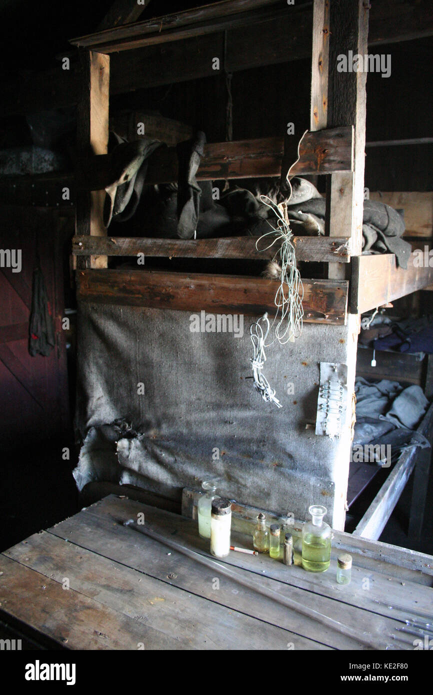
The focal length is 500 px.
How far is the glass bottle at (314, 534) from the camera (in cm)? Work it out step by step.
Endpoints: (316, 504), (316, 572)
Actual span ≈ 31.7 cm
Apparent span = 572 - 504 = 68 px
Depth = focal length · actual span / apparent span = 500 · 31.7 / 68 = 233.1 cm
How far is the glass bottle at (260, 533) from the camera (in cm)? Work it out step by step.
Endpoints: (261, 512), (261, 553)
Actual span ≈ 20.2 cm
Apparent span = 553 - 512 = 41 px
Depth = focal length · actual span / apparent span = 500 · 20.2 / 41 = 246.3 cm
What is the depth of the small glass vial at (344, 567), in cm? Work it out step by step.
Endpoints: (345, 553), (343, 584)
Actual span ≈ 14.0 cm
Apparent span = √((345 - 343)² + (584 - 553)²) = 31 px
Depth = focal length · actual span / apparent span = 500 · 14.0 / 31 = 225.8 cm
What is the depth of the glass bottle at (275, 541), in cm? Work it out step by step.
Endpoints: (275, 523), (274, 559)
Actual span ≈ 17.2 cm
Apparent span = √((275 - 274)² + (559 - 523)²) = 36 px
Depth = focal length · actual span / apparent span = 500 · 17.2 / 36 = 238.9 cm
